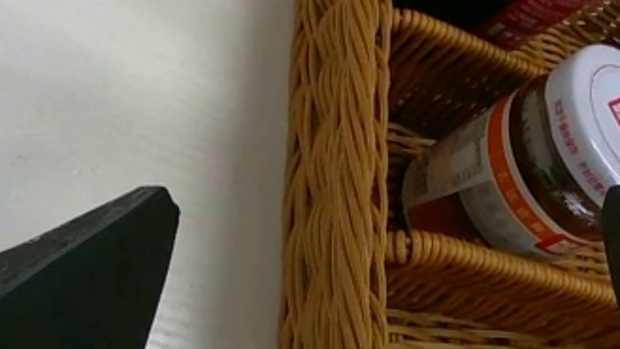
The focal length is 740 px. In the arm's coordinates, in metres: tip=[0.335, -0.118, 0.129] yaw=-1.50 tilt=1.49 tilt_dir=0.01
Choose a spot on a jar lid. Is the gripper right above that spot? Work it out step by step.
Jar lid: at (617, 125)
Where the gripper would land: (172, 342)
Gap right in the picture ≈ 0.096 m
Gap up in the picture ≈ 0.061 m
Picture right, in the arm's axes = (cos(yaw), sin(yaw)) = (cos(-1.50), sin(-1.50)) = (0.071, -0.997)
Picture up, in the arm's axes = (-sin(yaw), cos(yaw)) = (0.997, 0.071)
Move = gap right × picture right + gap up × picture up = 0.096 × (0.071, -0.997) + 0.061 × (0.997, 0.071) = (0.068, -0.091) m
New position = tip + move = (0.335, -0.118) + (0.068, -0.091) = (0.403, -0.209) m
Length of the move = √(0.068² + (-0.091)²) = 0.114 m
Lined up (within 0.02 m)? 0.114 ≥ 0.02, so no
